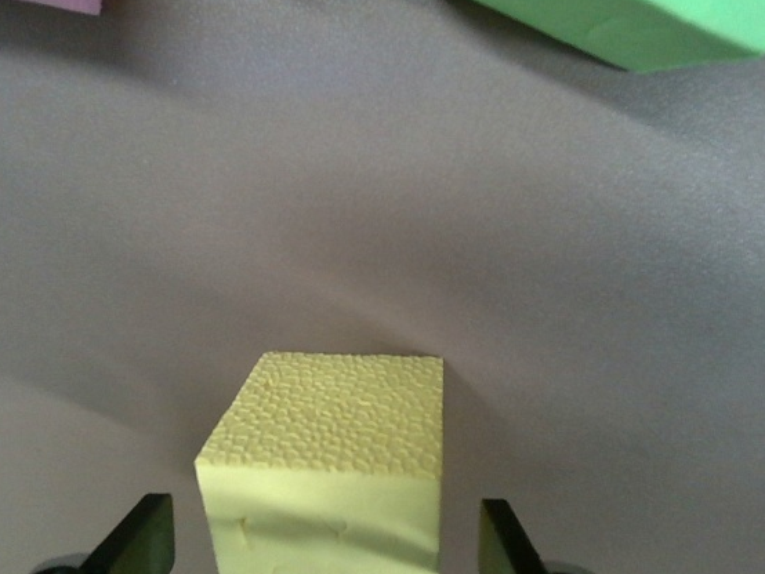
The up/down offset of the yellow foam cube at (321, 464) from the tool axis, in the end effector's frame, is 3.2 cm up.
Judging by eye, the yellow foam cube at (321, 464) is 12.7 cm from the camera.
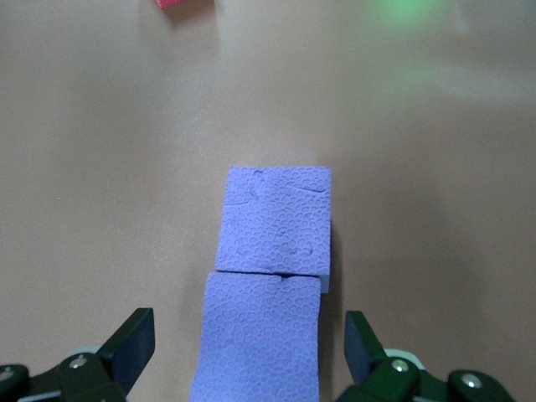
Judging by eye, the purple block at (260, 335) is 15.1 cm from the camera.
